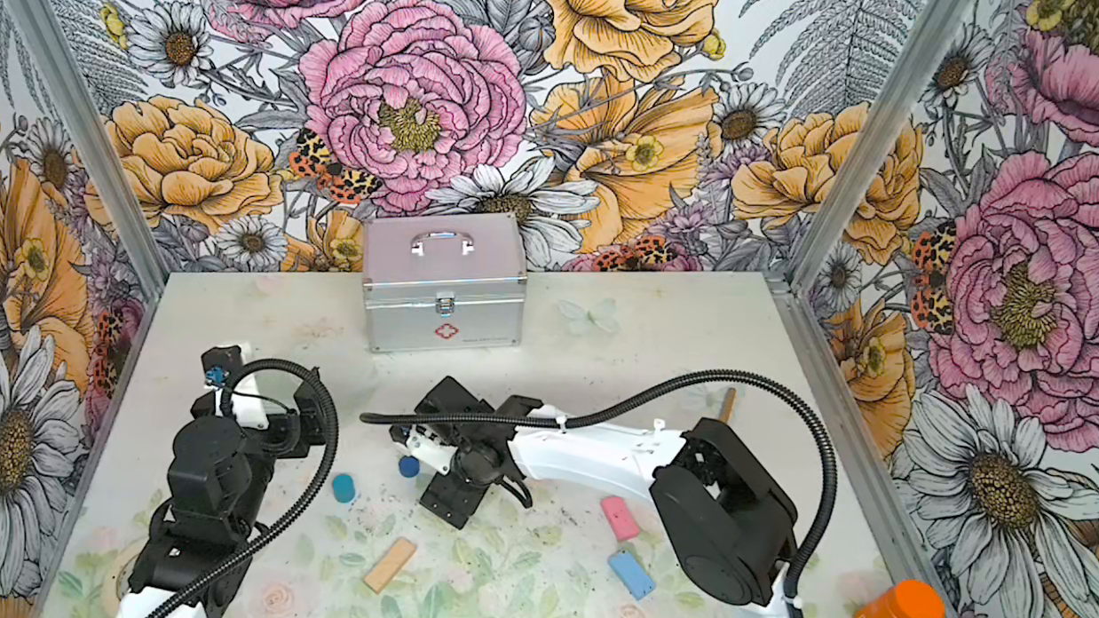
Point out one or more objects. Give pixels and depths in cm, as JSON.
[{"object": "natural wood block", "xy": [384, 569], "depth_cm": 87.6}, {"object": "blue rectangular block", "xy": [641, 589], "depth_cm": 85.6}, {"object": "silver aluminium case", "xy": [439, 285], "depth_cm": 103.5}, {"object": "orange plastic bottle", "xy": [900, 614], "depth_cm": 76.7}]
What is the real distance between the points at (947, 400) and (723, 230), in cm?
44.5
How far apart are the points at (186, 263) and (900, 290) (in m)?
1.190
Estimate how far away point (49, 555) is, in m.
0.938
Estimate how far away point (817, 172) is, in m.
1.113
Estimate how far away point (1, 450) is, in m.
0.832
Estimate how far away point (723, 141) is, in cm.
106.9
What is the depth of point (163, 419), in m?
1.021
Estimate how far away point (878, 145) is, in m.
1.038
